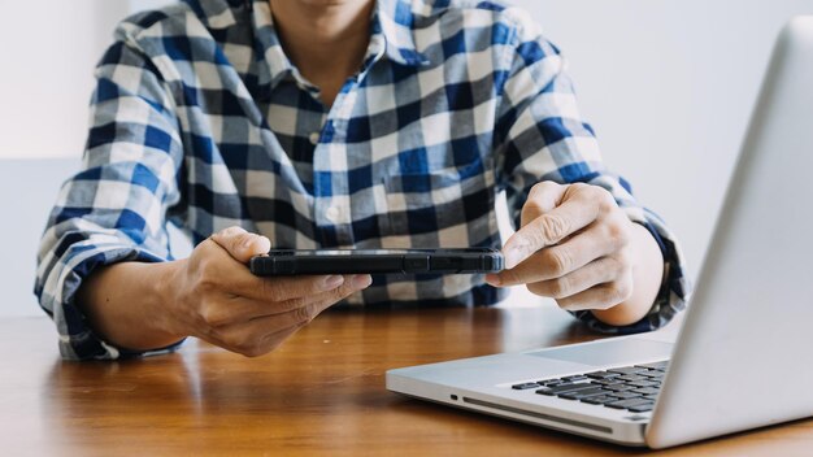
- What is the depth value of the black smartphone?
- 98.8 cm
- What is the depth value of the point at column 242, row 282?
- 109.1 cm
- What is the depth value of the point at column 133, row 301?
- 122.4 cm
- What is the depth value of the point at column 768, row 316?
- 85.6 cm
